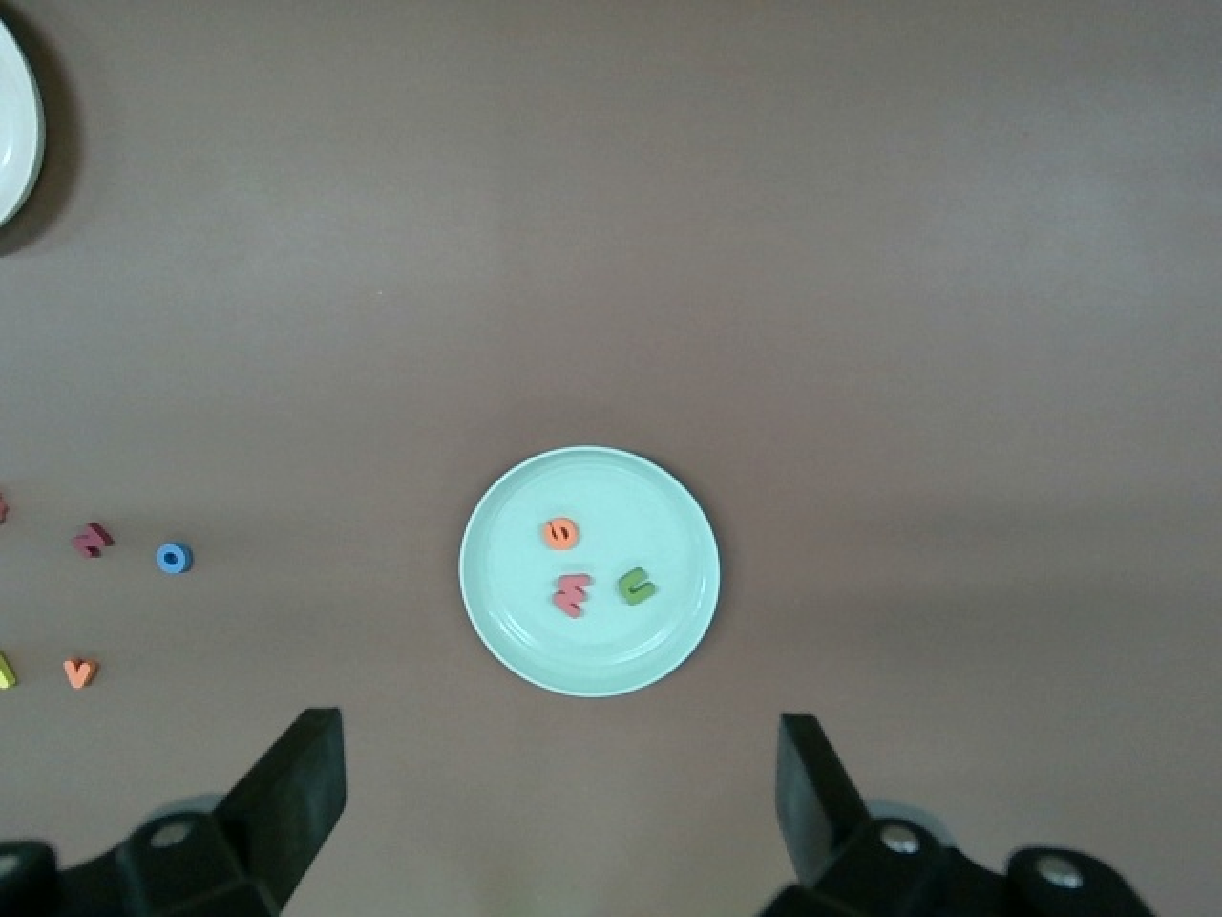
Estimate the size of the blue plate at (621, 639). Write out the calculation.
Actual size: about 19.7 cm
Edges: (461, 572), (718, 572)
Size in the image = 718 - 461 = 257 px
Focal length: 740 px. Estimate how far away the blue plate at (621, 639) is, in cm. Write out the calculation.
Depth = focal length * actual size / size in the image = 740 * 19.7 / 257 = 56.7 cm
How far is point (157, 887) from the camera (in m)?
0.096
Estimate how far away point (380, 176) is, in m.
0.544
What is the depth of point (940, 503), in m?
0.559
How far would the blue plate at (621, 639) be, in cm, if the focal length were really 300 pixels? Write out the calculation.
Depth = focal length * actual size / size in the image = 300 * 19.7 / 257 = 23.0 cm
